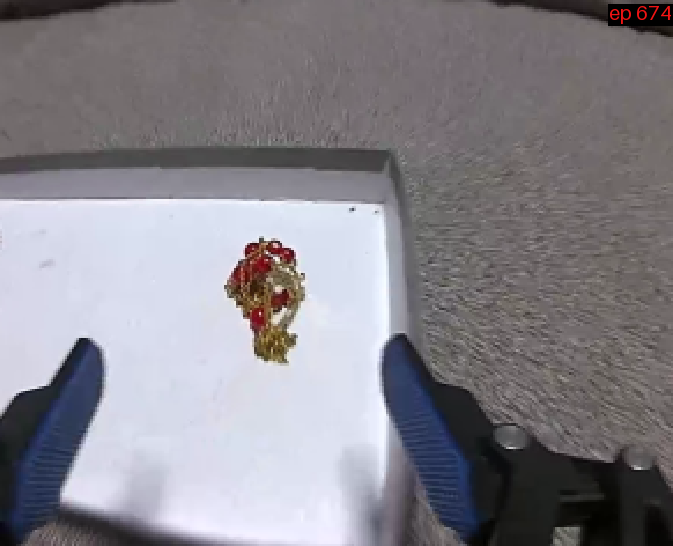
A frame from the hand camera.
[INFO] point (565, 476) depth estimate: 7.6 centimeters
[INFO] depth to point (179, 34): 45.7 centimeters
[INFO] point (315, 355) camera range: 20.3 centimeters
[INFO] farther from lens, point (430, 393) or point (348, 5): point (348, 5)
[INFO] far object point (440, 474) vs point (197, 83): point (197, 83)
